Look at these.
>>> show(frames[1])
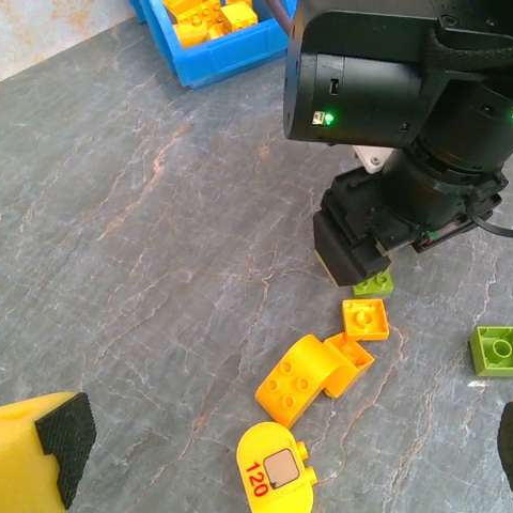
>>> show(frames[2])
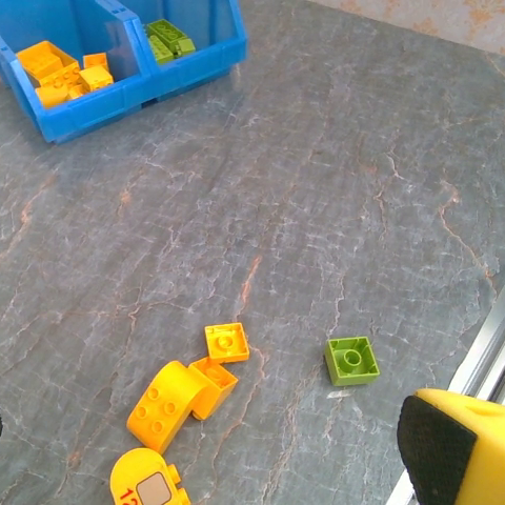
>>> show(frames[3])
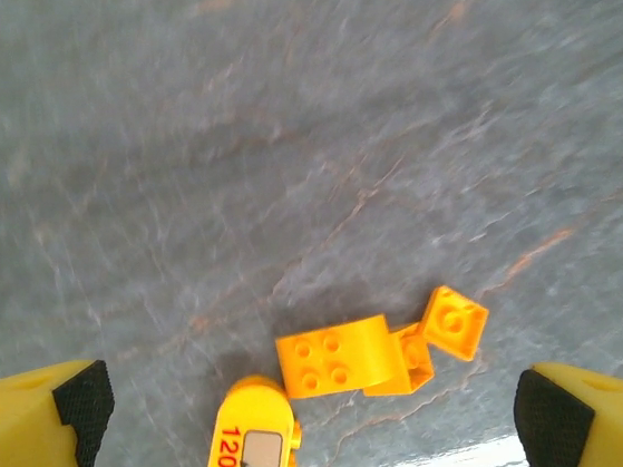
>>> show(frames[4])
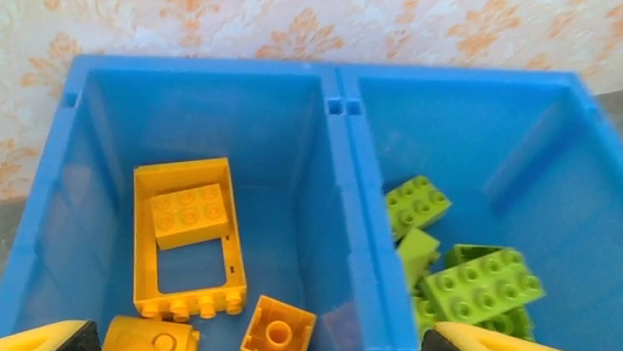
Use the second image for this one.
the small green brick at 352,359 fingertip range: 271 mm.
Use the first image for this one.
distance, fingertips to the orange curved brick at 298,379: 192 mm.
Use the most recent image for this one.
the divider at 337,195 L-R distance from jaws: Right: 37 mm.
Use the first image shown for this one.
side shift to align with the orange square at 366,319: Right: 55 mm.
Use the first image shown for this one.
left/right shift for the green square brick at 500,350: Right: 151 mm.
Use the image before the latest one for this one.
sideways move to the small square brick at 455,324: Right: 81 mm.
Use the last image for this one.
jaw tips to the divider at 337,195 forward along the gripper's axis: 129 mm.
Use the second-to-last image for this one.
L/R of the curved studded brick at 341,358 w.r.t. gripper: Right.
